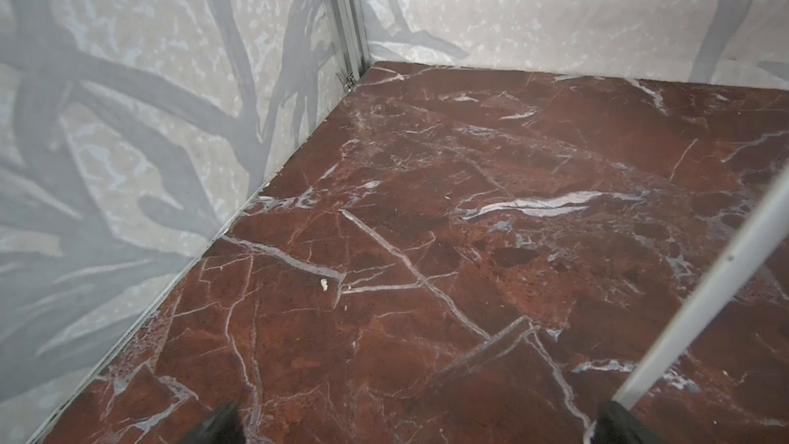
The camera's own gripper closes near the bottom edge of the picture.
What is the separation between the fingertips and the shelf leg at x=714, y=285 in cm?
7.6 cm.
